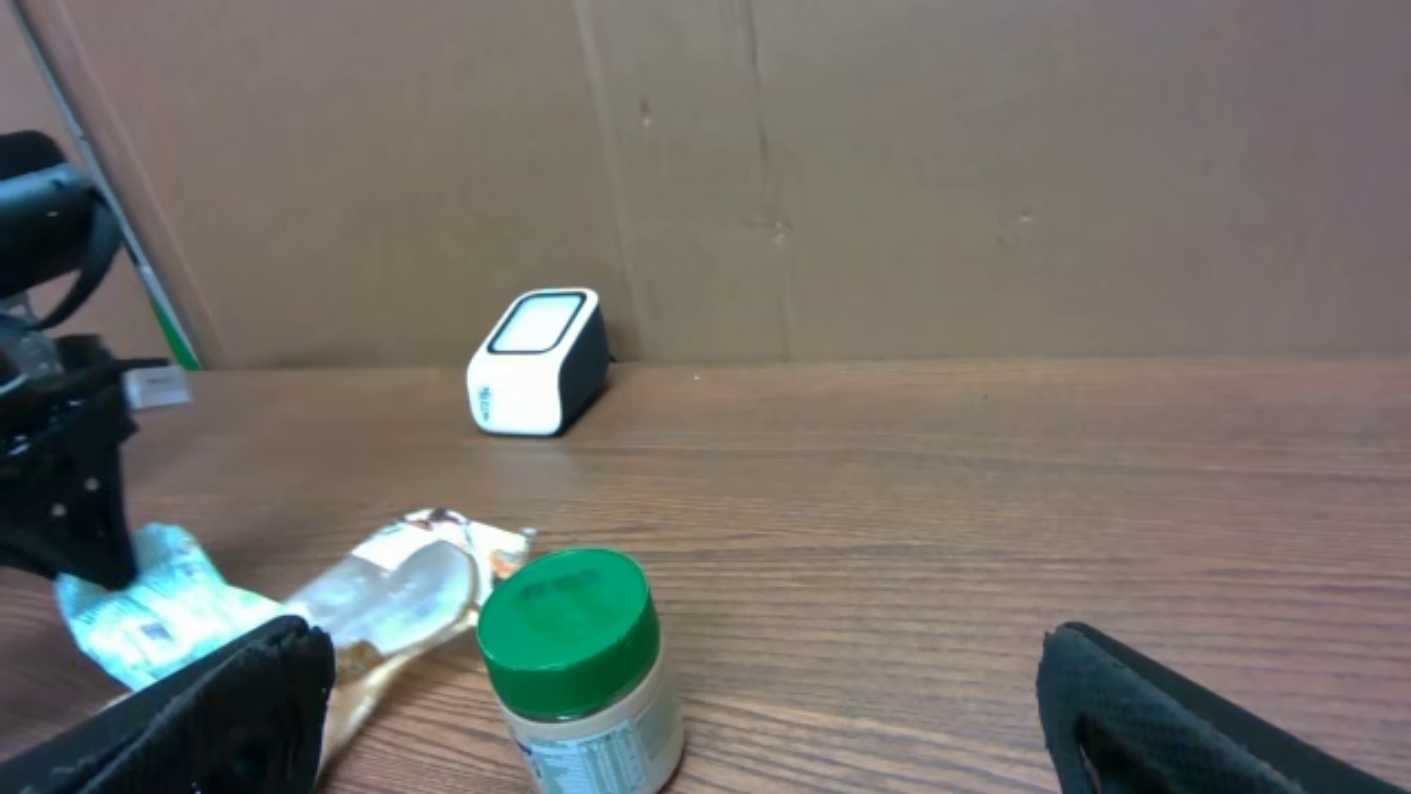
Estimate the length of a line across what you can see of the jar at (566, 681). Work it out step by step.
Actual size ≈ 6.0 cm
Edge pixels: (500, 699), (665, 657)
Size in pixels = sqrt((665 - 500)^2 + (699 - 657)^2) = 170 px
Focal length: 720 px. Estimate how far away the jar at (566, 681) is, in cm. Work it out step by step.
Distance from the camera = focal length * actual size / size in pixels = 720 * 6.0 / 170 = 25.4 cm
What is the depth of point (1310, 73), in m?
0.447
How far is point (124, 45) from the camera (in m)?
0.758
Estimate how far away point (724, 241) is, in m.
0.626
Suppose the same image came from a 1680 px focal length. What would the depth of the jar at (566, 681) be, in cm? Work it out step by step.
Distance from the camera = focal length * actual size / size in pixels = 1680 * 6.0 / 170 = 59.3 cm
